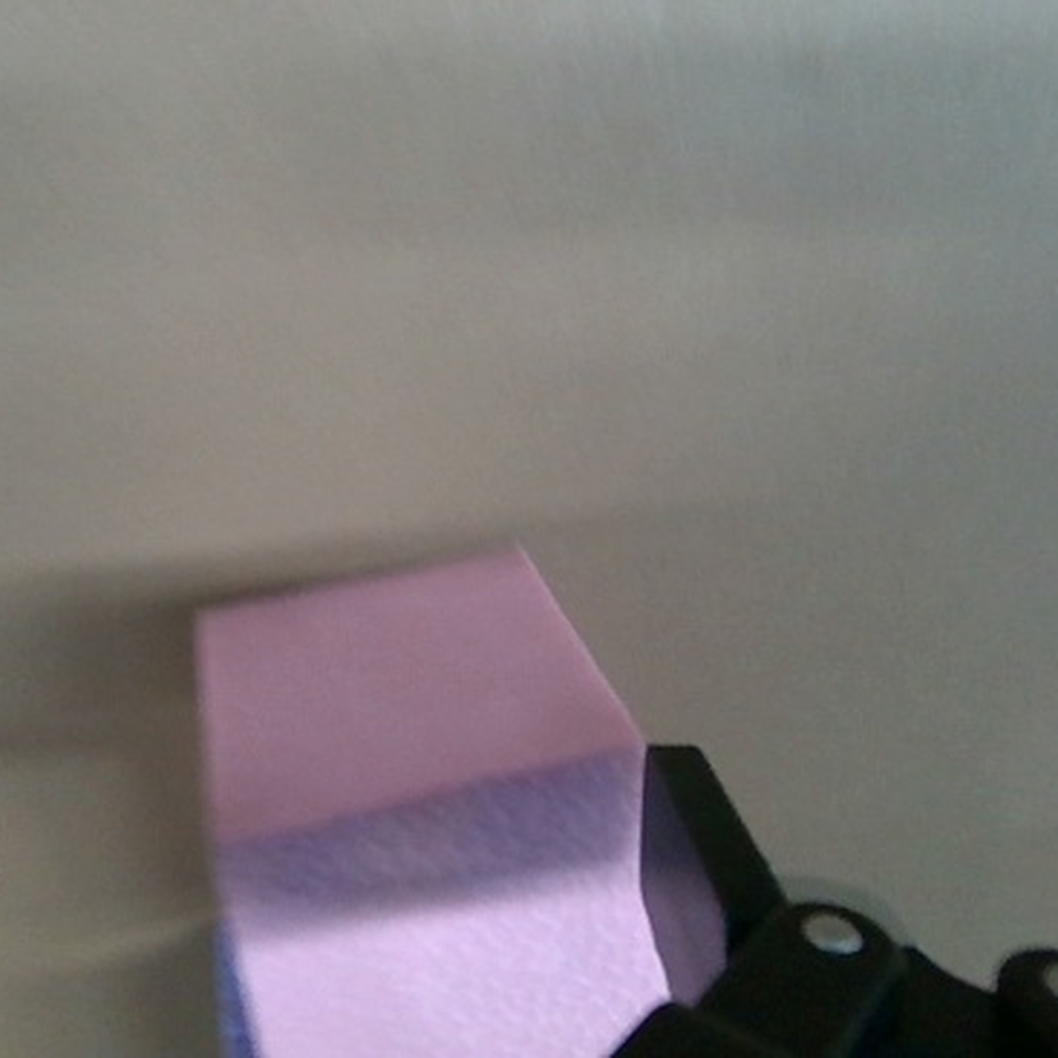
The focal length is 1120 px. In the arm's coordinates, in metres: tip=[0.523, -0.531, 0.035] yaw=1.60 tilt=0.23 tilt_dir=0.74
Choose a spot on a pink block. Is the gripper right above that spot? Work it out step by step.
Pink block: at (425, 802)
Spot straight below the gripper: (316, 800)
Gap right in the picture ≈ 0.012 m
Gap up in the picture ≈ 0.013 m
Picture right, in the arm's axes = (cos(yaw), sin(yaw)) = (cos(1.60), sin(1.60)) = (-0.029, 1.000)
Picture up, in the arm's axes = (-sin(yaw), cos(yaw)) = (-1.000, -0.029)
Move = gap right × picture right + gap up × picture up = 0.012 × (-0.029, 1.000) + 0.013 × (-1.000, -0.029) = (-0.013, 0.012) m
Goal = tip + move = (0.523, -0.531) + (-0.013, 0.012) = (0.510, -0.519) m
Length of the move = √((-0.013)² + 0.012²) = 0.018 m
Lined up (within 0.02 m)? 0.018 < 0.02, so yes
